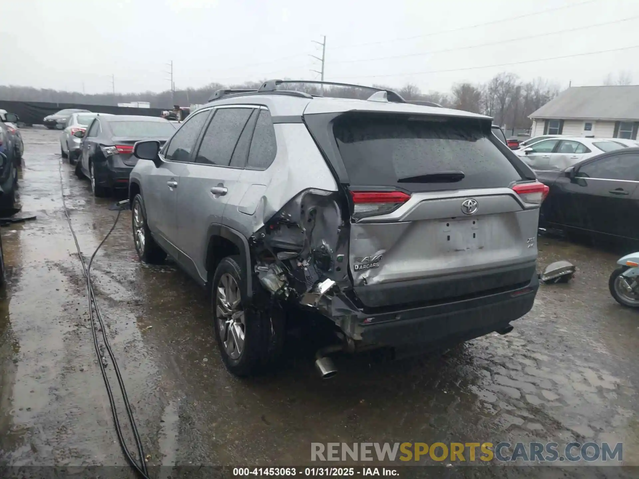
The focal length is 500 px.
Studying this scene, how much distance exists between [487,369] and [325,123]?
90.4 inches

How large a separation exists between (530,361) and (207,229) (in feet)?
9.10

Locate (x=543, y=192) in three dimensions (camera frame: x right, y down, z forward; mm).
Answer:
(1496, -312, 3348)

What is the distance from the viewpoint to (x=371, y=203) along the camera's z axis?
2.70 m

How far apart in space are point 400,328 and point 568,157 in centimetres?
1313

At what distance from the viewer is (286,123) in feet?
10.6

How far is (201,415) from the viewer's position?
124 inches

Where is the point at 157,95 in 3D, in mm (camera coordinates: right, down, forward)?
(-22088, -19596, 68375)

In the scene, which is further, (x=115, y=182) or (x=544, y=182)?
(x=115, y=182)

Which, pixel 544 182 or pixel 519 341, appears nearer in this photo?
pixel 519 341

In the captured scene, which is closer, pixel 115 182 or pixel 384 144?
pixel 384 144

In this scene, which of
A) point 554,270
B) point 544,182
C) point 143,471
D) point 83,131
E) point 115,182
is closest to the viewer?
point 143,471

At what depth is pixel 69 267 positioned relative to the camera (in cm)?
584

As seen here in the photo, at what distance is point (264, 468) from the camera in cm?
272

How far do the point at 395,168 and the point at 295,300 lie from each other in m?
0.97

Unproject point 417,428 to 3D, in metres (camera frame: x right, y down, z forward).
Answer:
(0.61, 1.17, 3.10)

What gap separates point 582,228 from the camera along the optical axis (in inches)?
292

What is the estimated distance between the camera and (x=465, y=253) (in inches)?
118

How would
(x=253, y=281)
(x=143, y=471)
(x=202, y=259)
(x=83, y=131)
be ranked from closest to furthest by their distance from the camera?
(x=143, y=471), (x=253, y=281), (x=202, y=259), (x=83, y=131)

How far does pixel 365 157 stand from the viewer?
2.87 metres

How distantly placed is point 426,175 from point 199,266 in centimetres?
210

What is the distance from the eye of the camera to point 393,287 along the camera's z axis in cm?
279

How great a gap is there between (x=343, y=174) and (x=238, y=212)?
928mm
